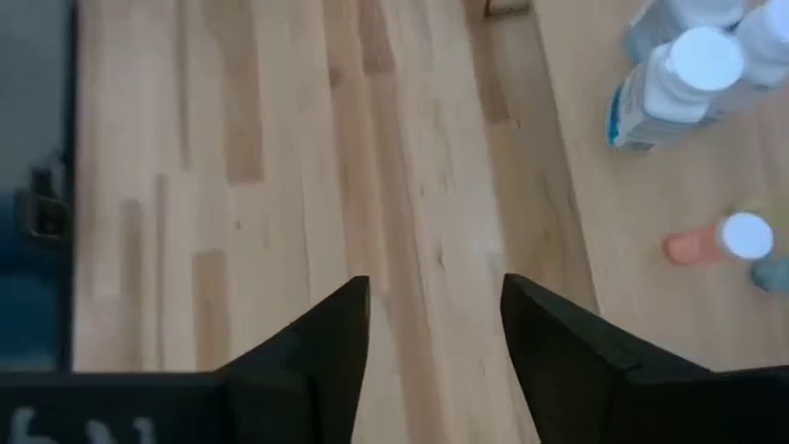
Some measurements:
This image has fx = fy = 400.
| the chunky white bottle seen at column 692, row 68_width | 2 in |
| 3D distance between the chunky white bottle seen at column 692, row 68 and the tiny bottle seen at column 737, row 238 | 4 in |
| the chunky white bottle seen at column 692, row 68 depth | 9 in |
